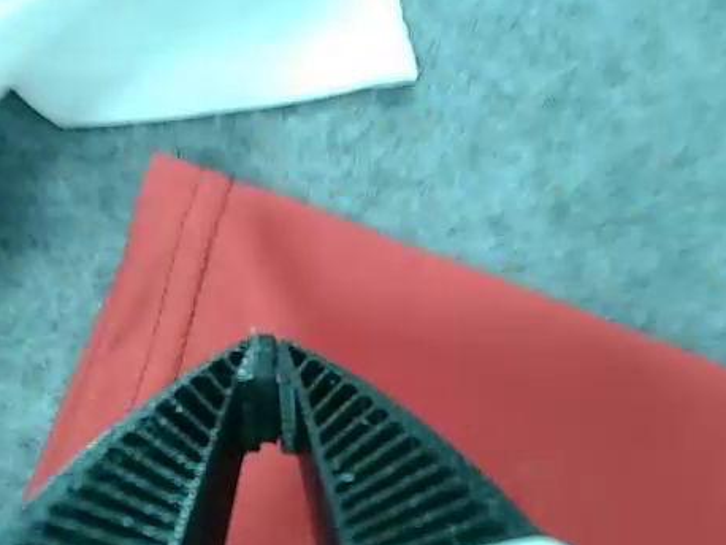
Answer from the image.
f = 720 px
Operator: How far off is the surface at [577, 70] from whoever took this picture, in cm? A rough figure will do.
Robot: 20
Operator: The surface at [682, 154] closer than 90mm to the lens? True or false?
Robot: false
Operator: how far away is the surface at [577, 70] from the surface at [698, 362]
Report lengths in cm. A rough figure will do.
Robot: 8
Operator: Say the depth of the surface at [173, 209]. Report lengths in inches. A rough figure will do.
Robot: 7
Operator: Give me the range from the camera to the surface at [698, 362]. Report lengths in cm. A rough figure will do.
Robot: 17
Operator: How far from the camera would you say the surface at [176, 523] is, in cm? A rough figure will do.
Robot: 9
